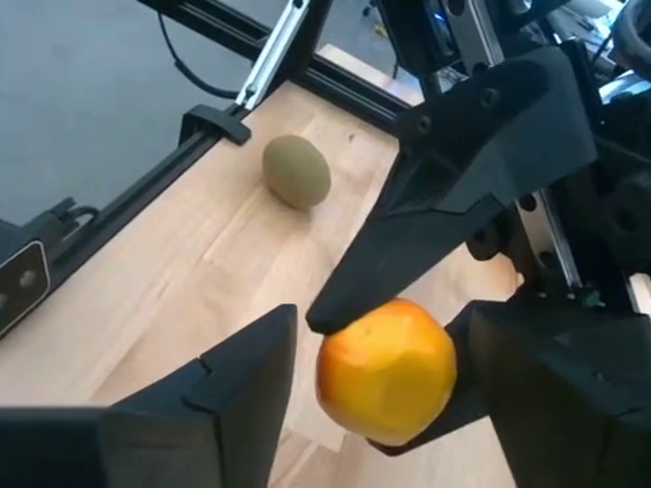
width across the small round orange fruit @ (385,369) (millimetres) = 29
